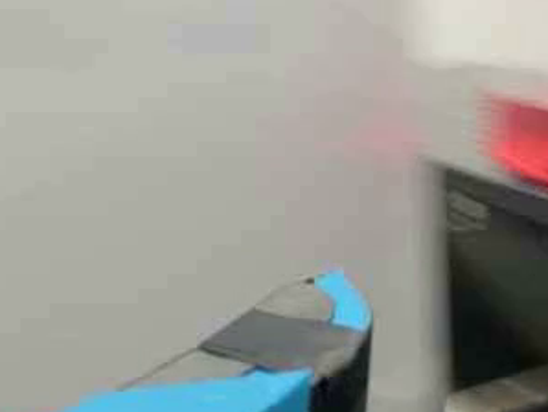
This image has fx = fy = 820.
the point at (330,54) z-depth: 28.0 cm
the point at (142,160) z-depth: 23.9 cm
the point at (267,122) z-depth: 26.6 cm
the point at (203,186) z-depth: 25.4 cm
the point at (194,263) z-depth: 25.5 cm
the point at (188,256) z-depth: 25.4 cm
